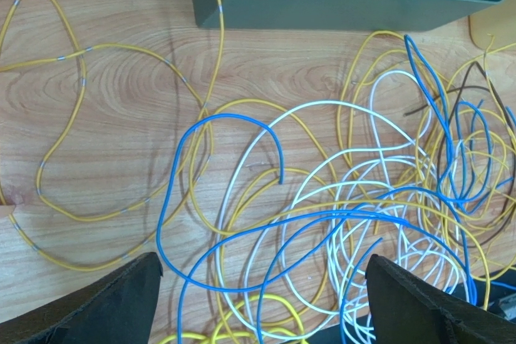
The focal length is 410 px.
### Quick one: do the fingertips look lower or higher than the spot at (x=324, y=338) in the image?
Higher.

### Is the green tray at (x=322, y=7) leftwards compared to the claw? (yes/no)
No.

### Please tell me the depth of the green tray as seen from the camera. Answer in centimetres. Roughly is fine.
22

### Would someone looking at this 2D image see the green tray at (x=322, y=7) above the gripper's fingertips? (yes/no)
Yes.

